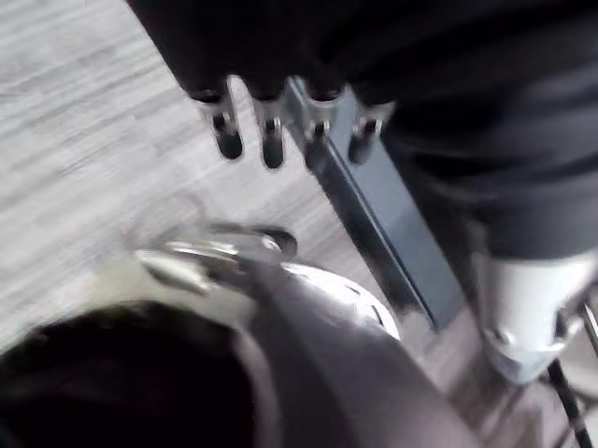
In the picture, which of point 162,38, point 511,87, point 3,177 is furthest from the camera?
point 3,177

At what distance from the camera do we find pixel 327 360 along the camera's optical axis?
4.42 inches

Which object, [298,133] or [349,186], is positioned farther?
[298,133]

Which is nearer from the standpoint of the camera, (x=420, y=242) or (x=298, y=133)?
(x=420, y=242)

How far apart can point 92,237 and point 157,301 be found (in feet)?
1.59

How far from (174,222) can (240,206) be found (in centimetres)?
13.1

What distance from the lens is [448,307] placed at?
0.58m

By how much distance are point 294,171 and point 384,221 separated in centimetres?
22.9

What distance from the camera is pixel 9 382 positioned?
0.312 feet

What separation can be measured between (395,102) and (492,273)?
2.40 inches

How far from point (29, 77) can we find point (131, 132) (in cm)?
17.2

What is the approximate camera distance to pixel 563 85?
0.05m

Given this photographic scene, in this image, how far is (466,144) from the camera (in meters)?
0.06

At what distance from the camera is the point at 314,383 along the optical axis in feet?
0.34

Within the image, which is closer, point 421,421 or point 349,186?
point 421,421

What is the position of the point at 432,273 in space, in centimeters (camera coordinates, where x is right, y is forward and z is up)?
(25.2, 57.3, -8.2)

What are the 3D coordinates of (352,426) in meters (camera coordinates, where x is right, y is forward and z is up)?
(0.015, 0.093, -0.063)

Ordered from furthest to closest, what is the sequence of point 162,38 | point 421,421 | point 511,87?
1. point 421,421
2. point 162,38
3. point 511,87

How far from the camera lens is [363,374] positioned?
110 millimetres

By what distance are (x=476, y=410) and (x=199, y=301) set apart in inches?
35.65

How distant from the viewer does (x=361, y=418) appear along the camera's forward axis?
0.10 metres

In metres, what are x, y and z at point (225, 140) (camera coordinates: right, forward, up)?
(-0.038, 0.132, 0.043)

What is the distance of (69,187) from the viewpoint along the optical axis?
0.49 metres
